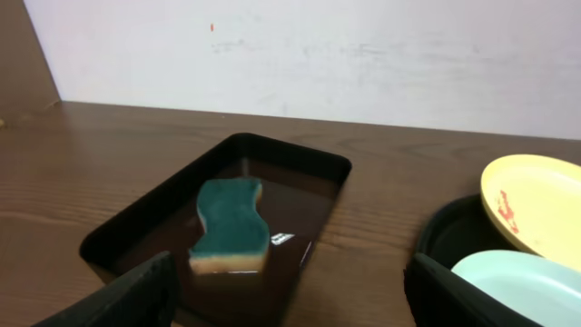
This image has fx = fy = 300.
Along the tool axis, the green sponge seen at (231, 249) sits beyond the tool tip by 6 in.
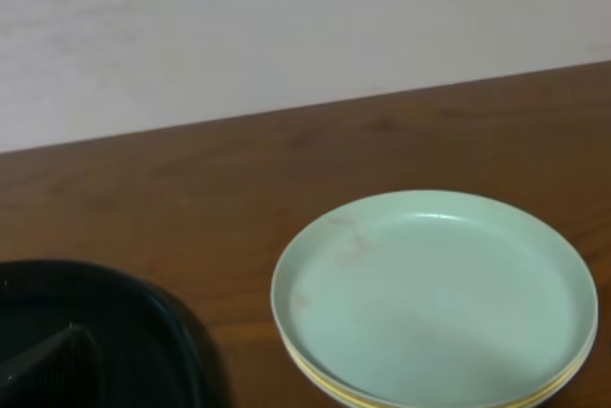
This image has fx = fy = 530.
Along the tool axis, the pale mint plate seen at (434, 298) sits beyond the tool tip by 8 in.
